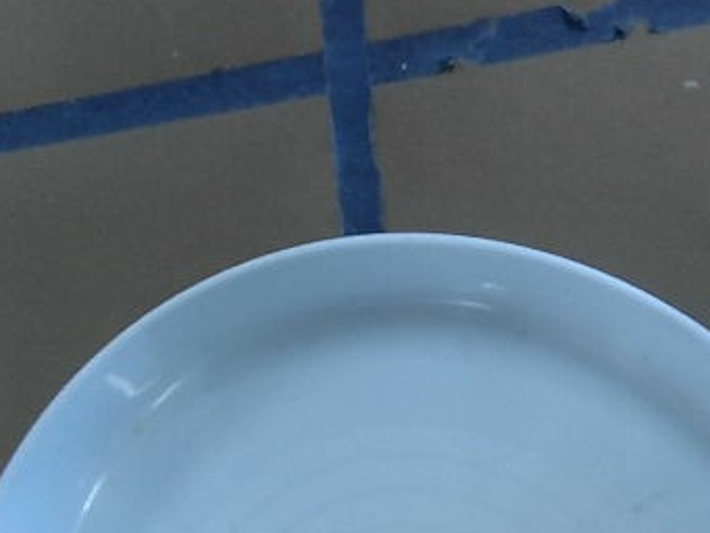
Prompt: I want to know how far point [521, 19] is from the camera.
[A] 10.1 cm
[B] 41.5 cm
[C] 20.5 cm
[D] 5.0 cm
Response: C

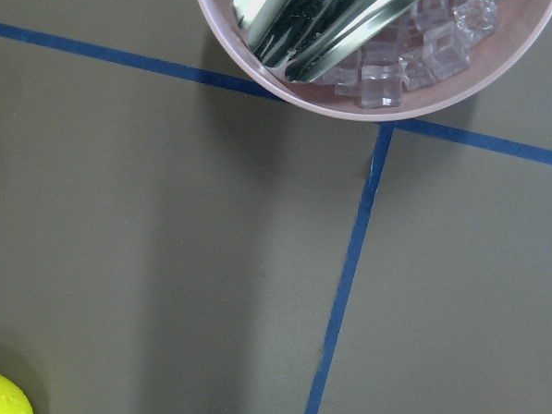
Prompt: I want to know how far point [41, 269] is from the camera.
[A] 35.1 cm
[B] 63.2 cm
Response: A

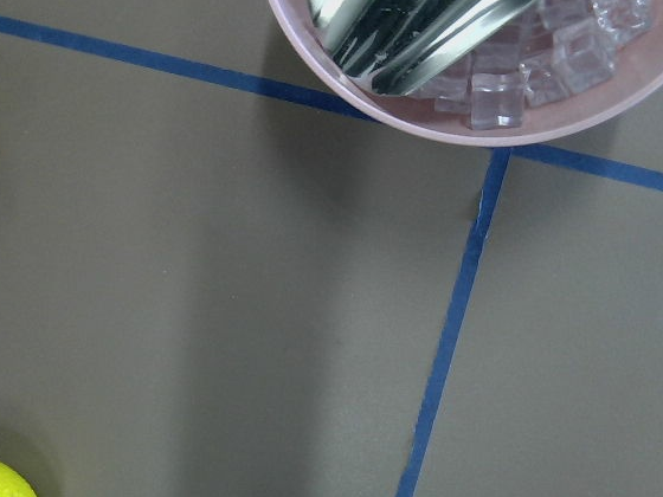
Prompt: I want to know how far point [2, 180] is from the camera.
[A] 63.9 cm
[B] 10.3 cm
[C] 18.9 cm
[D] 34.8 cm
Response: D

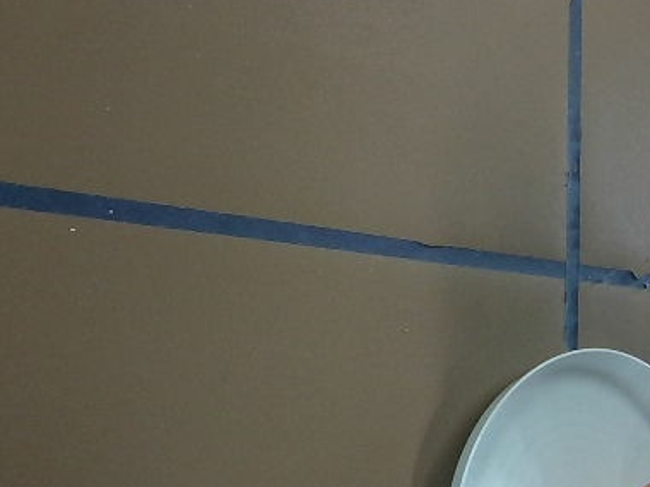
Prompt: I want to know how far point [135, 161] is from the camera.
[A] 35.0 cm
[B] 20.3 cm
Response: A

